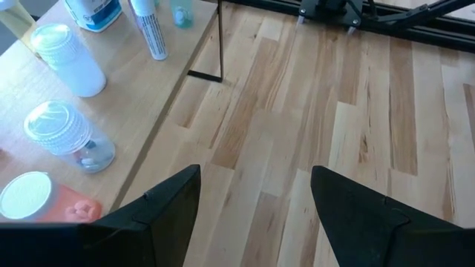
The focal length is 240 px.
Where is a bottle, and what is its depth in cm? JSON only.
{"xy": [63, 52], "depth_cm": 19.0}
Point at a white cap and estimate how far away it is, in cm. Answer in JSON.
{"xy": [25, 195], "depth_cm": 13.3}
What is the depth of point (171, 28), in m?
0.282
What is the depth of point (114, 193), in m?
0.193
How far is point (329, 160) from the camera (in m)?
0.368
